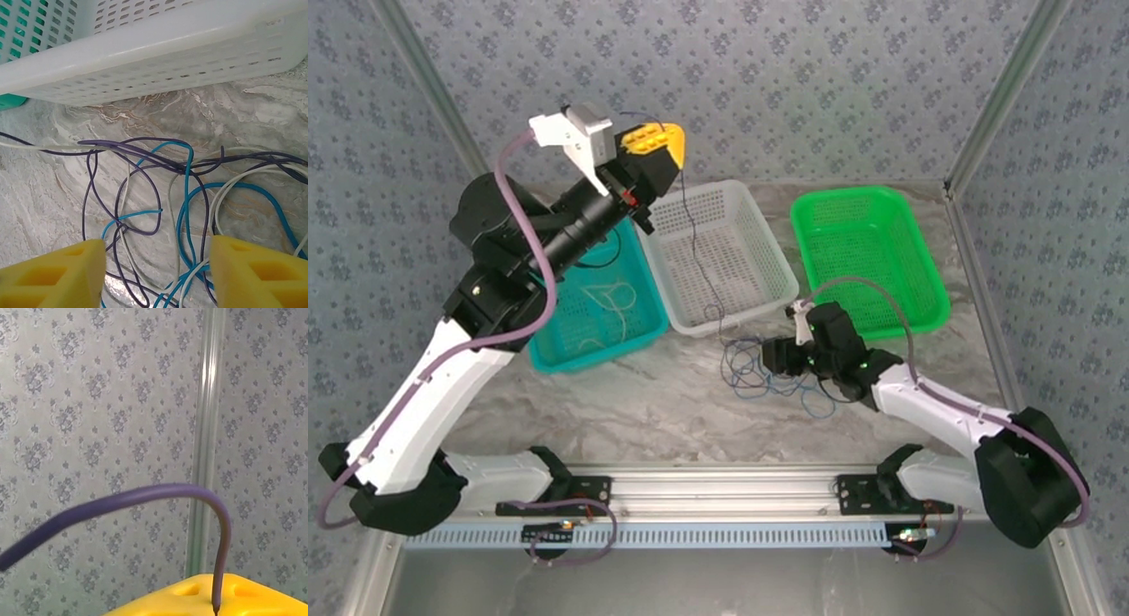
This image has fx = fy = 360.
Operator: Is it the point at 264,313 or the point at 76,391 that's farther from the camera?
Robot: The point at 264,313.
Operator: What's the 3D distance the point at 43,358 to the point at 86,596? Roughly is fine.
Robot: 46 cm.
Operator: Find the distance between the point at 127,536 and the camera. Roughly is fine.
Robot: 80 cm.
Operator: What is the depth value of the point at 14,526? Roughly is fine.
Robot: 62 cm.
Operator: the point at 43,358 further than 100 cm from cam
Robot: No.
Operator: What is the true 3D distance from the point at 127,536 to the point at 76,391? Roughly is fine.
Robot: 33 cm.
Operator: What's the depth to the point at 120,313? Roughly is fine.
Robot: 70 cm.
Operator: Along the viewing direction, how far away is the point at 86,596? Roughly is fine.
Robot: 74 cm.
